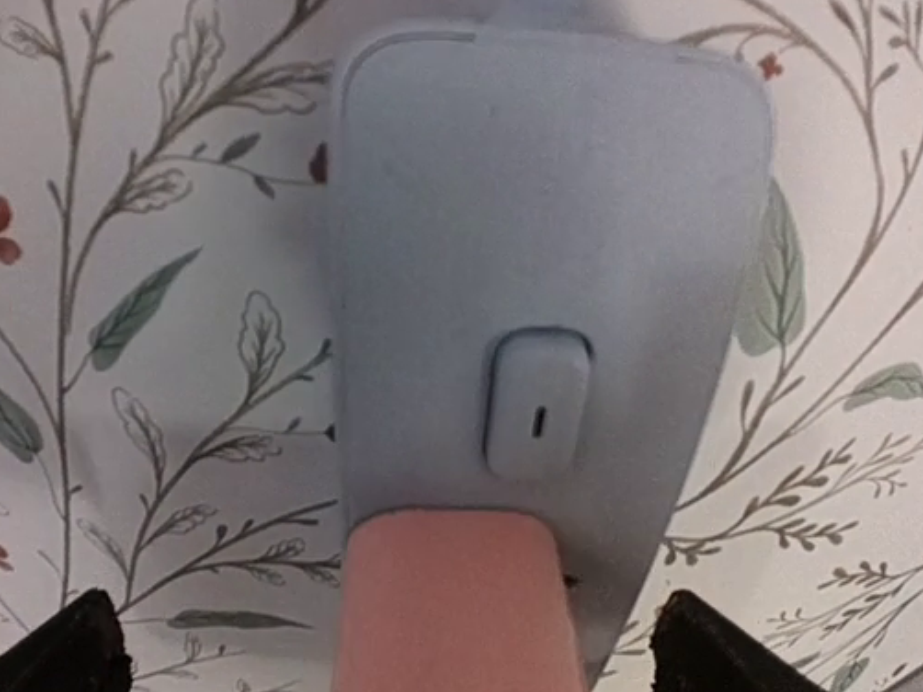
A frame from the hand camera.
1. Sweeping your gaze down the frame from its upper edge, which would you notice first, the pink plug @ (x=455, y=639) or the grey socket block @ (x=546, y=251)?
the grey socket block
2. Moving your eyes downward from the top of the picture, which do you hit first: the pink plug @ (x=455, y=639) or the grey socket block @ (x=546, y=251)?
the grey socket block
